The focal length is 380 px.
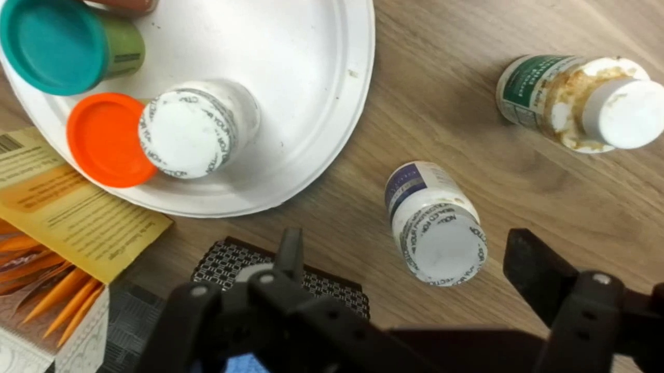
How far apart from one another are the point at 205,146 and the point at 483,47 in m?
0.171

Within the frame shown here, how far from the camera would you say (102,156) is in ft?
0.676

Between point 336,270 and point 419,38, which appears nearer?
point 419,38

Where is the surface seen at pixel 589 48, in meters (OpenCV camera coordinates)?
(0.151, -0.083, 0.226)

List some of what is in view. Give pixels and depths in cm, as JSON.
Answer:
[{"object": "purple label", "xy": [405, 182], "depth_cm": 22.2}, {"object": "orange-lidded tub", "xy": [108, 139], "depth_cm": 20.4}, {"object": "green-labelled white bottle", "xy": [542, 98], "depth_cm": 17.5}]

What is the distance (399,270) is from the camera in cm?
28.3

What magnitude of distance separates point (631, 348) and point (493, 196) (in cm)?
15.3

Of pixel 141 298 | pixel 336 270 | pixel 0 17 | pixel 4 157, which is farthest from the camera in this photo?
pixel 141 298

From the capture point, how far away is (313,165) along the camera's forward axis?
0.784 ft

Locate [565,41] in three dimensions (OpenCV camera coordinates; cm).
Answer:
(13.7, -8.7, 22.5)

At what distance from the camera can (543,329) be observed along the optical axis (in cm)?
29.4

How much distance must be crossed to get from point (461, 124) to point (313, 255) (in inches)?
5.47

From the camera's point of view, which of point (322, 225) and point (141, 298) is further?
point (141, 298)

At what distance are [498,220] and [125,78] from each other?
265 mm

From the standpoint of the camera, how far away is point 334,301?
0.320 ft

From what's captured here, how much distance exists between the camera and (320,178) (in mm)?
262

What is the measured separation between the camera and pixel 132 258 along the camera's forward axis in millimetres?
227

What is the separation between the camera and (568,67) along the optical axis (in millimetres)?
168
